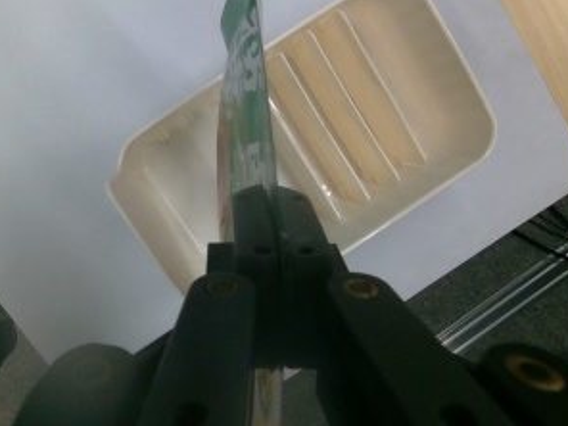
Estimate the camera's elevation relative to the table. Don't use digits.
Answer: fourteen inches
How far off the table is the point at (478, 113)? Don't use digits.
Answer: three inches
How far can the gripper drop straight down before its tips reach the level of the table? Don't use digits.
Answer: nine inches
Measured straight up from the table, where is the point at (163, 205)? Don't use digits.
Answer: zero inches
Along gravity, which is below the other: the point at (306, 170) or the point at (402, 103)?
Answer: the point at (306, 170)
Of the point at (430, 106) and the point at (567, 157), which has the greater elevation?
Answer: the point at (430, 106)
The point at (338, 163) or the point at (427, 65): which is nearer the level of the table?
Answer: the point at (338, 163)
